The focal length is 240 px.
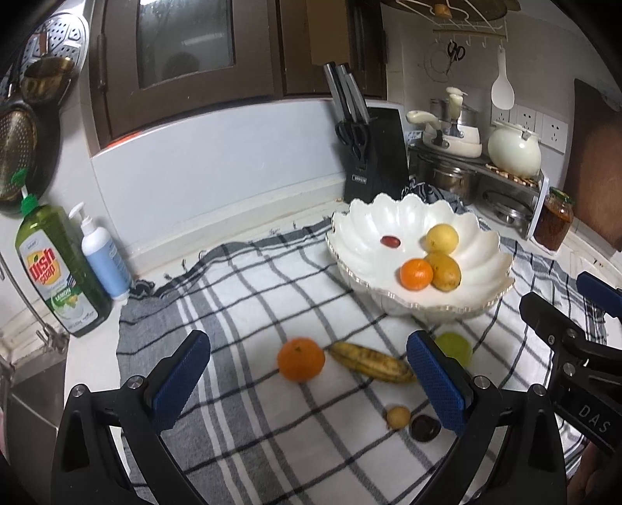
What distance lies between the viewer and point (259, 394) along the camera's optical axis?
21.8cm

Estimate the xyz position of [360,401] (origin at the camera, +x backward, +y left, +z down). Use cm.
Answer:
(-20.6, -5.2, 13.7)

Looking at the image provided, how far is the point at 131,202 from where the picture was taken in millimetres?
335

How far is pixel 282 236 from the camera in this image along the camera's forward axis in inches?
17.51

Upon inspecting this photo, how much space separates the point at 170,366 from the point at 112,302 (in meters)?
0.402

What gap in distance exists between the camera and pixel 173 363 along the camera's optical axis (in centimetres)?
7.5

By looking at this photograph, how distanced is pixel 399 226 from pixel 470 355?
10.86 inches

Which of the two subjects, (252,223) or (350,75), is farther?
(252,223)

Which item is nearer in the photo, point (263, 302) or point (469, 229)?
point (263, 302)

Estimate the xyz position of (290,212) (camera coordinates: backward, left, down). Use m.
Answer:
(-0.527, 0.040, -0.115)

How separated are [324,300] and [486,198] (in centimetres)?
52.3

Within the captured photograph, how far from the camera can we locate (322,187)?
544 mm

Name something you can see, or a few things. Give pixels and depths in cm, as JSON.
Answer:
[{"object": "checked cloth", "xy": [241, 296], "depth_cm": 33.7}]

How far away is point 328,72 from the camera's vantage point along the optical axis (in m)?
0.350

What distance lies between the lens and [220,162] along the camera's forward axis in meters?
0.401

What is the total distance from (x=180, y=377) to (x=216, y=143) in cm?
41.8

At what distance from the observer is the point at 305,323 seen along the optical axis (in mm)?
292

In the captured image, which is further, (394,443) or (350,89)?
(350,89)
